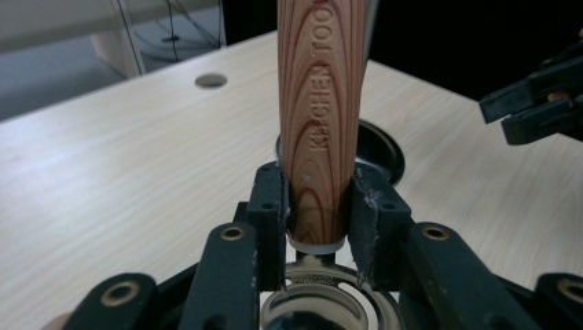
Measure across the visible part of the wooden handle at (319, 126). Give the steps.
Actual size ~ 2.3 cm
Endpoints: (281, 126), (358, 126)
Apparent size = 358 - 281 = 77 px
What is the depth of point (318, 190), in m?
0.09
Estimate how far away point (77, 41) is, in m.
2.22
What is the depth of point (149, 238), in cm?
25.3
